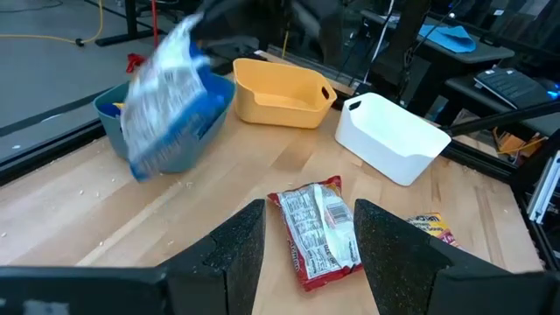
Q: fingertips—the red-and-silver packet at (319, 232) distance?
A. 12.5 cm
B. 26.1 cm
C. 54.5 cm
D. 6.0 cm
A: B. 26.1 cm
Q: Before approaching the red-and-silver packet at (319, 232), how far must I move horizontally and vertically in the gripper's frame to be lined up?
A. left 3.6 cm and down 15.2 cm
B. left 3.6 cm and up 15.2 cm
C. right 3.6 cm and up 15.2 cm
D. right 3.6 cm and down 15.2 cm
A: D. right 3.6 cm and down 15.2 cm
